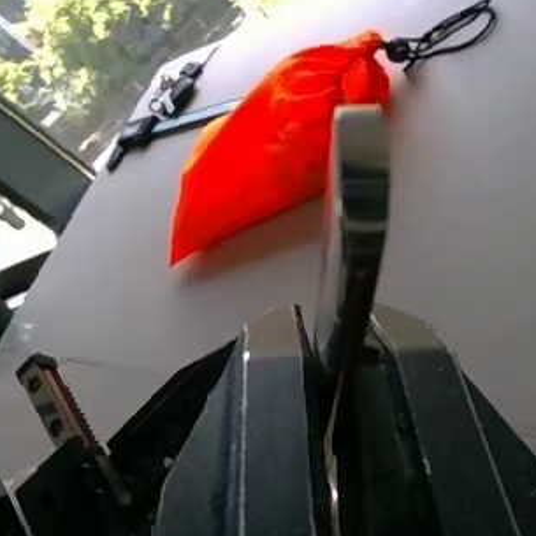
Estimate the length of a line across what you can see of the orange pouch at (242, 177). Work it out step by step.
Physical span ≈ 19.4 cm
Opposite edges: (171, 240), (375, 62)
Apparent span = √((375 - 171)² + (240 - 62)²) = 271 px
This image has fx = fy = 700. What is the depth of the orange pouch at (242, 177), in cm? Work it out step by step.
Distance from the camera = focal length × physical span / apparent span = 700 × 19.4 / 271 = 50.1 cm
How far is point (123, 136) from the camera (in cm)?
78.4
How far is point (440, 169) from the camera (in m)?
0.40
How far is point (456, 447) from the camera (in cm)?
6.5
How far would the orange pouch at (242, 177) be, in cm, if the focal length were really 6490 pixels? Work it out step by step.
Distance from the camera = focal length × physical span / apparent span = 6490 × 19.4 / 271 = 464.6 cm
